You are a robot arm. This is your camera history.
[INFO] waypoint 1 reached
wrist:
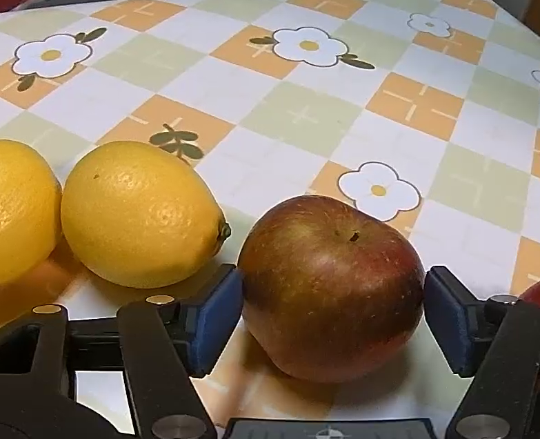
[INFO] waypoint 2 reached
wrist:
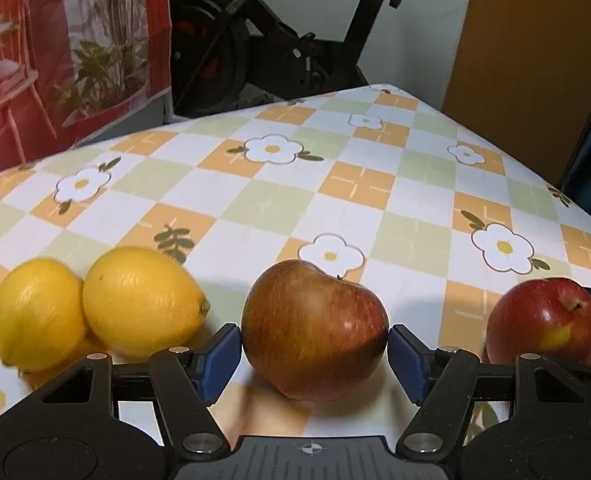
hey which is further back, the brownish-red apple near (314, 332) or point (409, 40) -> point (409, 40)
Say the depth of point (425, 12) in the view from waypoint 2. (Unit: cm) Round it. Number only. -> 104
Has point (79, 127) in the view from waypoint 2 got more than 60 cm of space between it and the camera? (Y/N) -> Y
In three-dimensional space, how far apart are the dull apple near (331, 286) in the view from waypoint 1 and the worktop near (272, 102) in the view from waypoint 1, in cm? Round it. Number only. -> 18
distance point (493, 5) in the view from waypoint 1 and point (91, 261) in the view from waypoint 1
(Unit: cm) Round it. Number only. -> 47
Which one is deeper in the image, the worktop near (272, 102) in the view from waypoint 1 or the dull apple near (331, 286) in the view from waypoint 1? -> worktop
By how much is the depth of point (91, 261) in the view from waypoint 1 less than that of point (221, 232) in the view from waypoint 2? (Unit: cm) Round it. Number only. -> 7
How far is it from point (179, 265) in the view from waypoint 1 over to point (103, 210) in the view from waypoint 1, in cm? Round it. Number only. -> 3
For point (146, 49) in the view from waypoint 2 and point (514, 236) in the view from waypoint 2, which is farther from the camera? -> point (146, 49) in the view from waypoint 2
